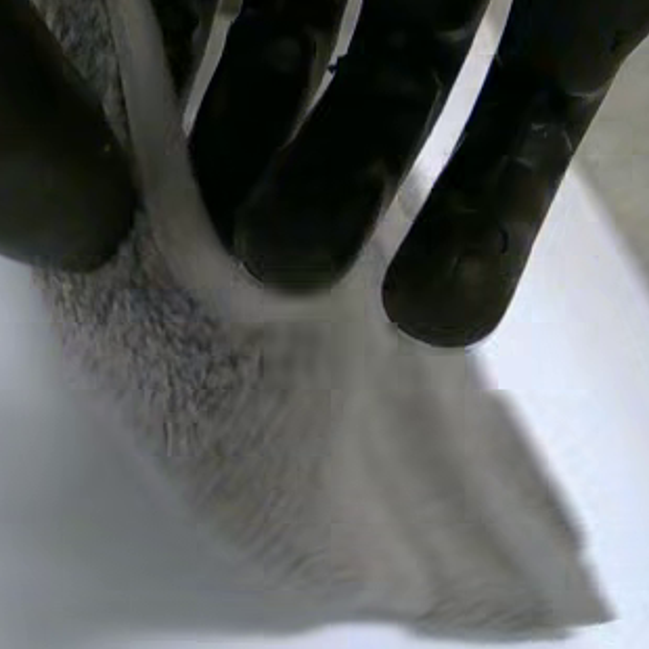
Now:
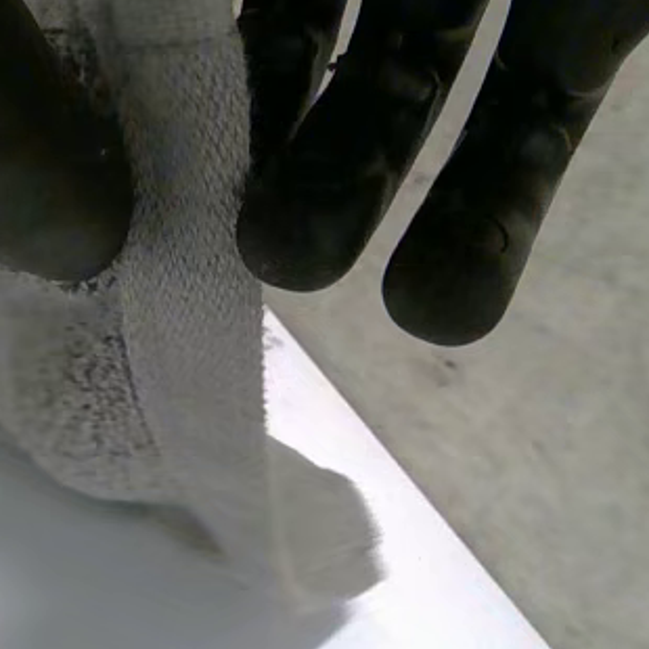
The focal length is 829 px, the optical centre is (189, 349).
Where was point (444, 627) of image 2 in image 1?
out of view
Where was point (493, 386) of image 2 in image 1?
out of view
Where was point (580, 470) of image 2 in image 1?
out of view
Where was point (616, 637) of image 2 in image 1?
out of view
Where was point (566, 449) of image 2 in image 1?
out of view
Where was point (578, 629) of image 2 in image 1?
out of view
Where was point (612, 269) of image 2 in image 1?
out of view
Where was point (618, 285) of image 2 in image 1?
out of view
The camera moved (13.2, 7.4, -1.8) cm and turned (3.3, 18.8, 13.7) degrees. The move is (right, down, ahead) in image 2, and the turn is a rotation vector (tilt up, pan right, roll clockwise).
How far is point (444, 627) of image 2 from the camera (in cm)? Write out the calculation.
In image 1: out of view, so can't triangulate
Estimated depth ≈ 49.7 cm
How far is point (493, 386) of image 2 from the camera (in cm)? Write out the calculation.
In image 1: out of view, so can't triangulate
Estimated depth ≈ 57.3 cm
